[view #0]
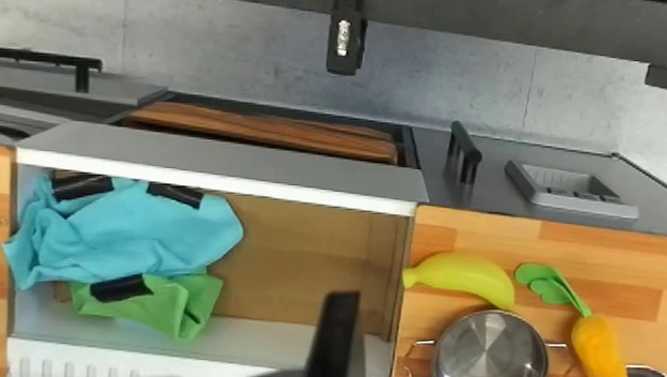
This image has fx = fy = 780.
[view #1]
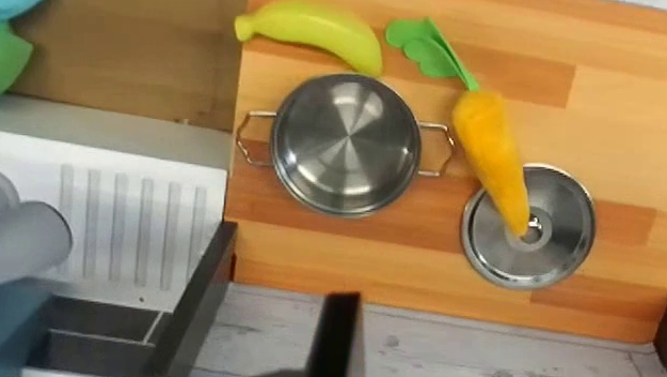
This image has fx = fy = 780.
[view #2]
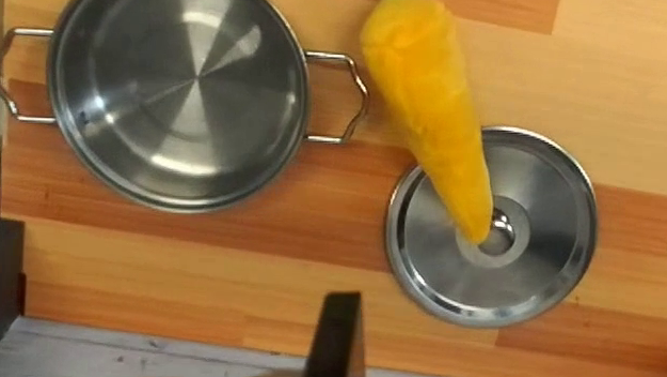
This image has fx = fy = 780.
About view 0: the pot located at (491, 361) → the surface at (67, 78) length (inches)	28.8
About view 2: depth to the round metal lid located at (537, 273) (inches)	14.7
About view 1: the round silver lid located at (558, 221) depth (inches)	22.3
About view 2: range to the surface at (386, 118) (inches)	14.2
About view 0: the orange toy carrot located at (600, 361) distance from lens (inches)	25.3
